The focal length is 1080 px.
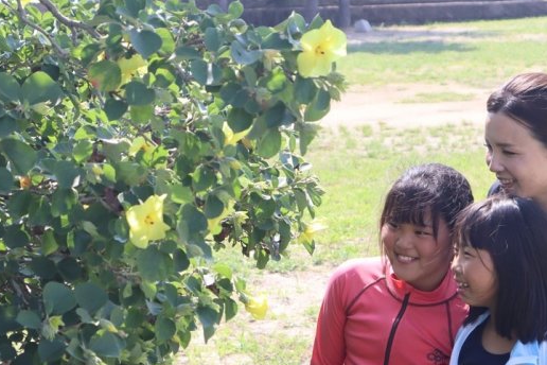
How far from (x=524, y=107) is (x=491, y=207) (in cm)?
22

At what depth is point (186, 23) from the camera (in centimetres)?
182

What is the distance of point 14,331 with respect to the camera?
64.2 inches

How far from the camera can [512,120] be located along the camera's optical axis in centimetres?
208

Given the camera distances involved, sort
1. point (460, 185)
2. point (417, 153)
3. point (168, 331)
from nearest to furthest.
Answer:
point (168, 331), point (460, 185), point (417, 153)

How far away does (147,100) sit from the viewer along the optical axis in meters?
1.56

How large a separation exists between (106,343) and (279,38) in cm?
48

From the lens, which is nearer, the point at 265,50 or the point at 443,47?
the point at 265,50

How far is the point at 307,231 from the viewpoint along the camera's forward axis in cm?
231

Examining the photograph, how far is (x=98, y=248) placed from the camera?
1648mm

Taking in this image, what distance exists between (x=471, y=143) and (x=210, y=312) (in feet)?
27.2

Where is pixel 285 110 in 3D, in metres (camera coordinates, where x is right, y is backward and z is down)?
(0.02, -1.51, -0.10)

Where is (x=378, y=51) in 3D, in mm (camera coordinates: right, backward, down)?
(1948, -20160, -2423)

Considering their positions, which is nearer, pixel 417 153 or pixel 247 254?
pixel 247 254

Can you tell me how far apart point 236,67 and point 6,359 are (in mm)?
544

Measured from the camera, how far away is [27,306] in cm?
169

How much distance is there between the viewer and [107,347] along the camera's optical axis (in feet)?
4.67

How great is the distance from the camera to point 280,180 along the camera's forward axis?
2267 millimetres

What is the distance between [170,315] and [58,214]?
0.26 metres

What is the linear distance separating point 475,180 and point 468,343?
19.3 feet

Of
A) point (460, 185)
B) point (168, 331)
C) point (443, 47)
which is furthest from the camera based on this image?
point (443, 47)

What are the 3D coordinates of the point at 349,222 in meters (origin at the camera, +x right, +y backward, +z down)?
(0.47, -6.83, 0.25)
